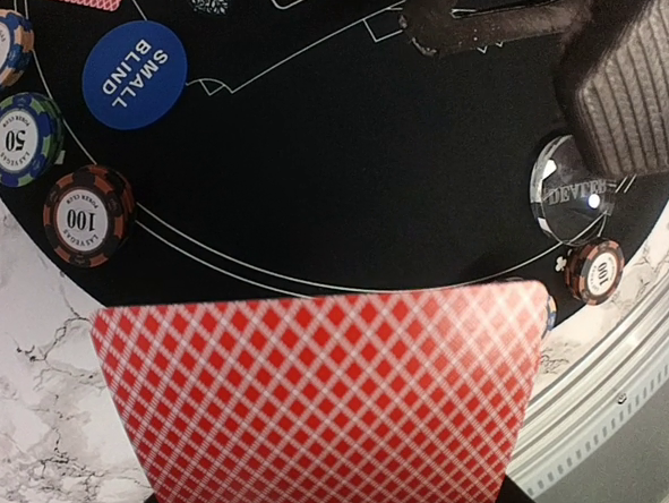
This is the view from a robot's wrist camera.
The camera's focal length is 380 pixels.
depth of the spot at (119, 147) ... 144 mm
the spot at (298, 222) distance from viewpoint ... 165 mm
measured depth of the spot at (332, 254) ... 171 mm
